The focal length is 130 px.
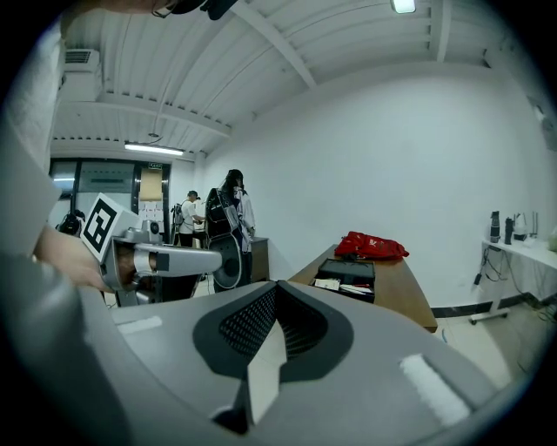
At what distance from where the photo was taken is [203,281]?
1960mm

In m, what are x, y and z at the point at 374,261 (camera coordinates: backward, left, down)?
(-0.709, -0.603, 0.261)

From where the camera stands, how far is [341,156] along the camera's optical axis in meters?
1.159

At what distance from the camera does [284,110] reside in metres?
1.511

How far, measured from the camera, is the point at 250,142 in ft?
6.378

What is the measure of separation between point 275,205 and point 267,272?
0.977 metres

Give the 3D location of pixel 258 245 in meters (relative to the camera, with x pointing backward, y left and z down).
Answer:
(-1.710, 0.272, 0.326)

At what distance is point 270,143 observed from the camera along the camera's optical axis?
1.697 metres

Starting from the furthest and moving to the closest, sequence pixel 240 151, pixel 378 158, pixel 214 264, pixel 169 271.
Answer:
1. pixel 240 151
2. pixel 378 158
3. pixel 214 264
4. pixel 169 271

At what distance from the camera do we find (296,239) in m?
1.555

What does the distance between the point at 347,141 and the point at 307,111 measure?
0.678 metres

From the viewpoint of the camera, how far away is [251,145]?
1.921 meters

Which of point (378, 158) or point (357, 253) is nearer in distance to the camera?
point (357, 253)

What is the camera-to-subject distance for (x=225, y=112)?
1810 mm

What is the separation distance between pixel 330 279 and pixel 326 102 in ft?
5.794

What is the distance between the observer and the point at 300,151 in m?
1.428

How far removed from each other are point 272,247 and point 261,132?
1.729 m

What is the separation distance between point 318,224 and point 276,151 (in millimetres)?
1105

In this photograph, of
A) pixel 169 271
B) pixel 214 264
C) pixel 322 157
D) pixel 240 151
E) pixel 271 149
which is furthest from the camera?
pixel 240 151

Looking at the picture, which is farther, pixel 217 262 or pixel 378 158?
pixel 378 158

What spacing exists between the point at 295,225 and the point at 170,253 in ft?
4.821

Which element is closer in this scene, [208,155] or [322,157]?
[322,157]

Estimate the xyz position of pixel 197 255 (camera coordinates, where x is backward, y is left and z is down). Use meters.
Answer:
(-0.133, 0.093, 0.040)
